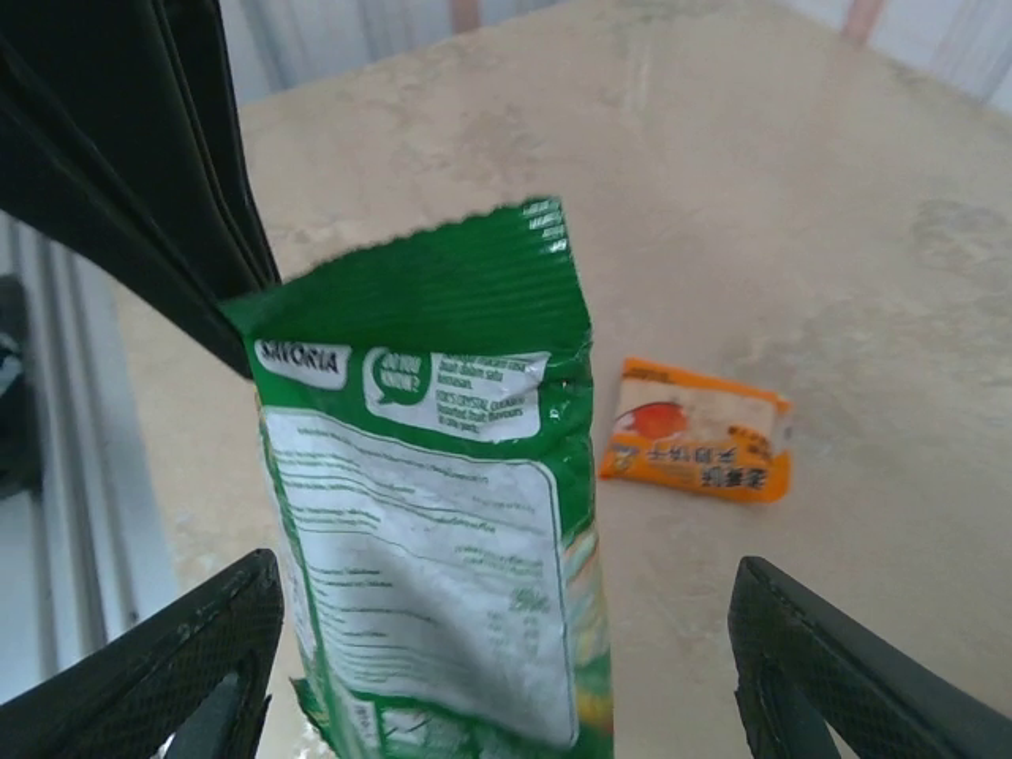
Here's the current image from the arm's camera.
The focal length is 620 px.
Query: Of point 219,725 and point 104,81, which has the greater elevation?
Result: point 104,81
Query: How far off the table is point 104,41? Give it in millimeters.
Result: 277
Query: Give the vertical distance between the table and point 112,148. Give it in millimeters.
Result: 265
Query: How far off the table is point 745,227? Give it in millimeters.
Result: 0
